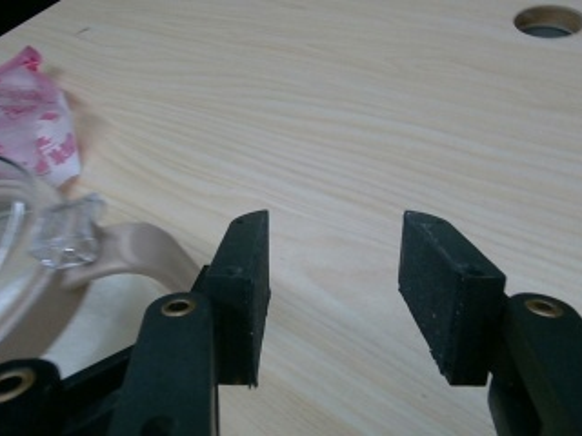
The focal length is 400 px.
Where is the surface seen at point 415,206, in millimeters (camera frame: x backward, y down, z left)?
(-218, -7, -70)

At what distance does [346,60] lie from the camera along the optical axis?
31.4 centimetres

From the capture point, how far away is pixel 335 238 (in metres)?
0.215

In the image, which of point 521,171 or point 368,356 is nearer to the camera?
point 368,356

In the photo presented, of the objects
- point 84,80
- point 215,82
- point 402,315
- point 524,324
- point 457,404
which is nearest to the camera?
point 524,324

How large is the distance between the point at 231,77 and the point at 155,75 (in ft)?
0.252

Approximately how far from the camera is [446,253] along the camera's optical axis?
7.9cm

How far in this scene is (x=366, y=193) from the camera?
230 millimetres

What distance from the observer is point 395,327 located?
180 millimetres

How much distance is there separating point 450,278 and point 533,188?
172mm

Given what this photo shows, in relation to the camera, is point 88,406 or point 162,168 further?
point 162,168

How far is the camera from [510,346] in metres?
0.066

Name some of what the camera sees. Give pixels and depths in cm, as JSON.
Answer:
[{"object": "cup handle", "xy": [130, 249], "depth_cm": 12.2}]

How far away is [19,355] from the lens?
0.366ft

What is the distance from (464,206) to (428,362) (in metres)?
0.089

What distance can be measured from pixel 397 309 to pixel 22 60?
40.5 cm

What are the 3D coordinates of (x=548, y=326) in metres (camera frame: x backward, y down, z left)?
(-0.062, 0.018, -0.042)

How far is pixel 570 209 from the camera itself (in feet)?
0.652
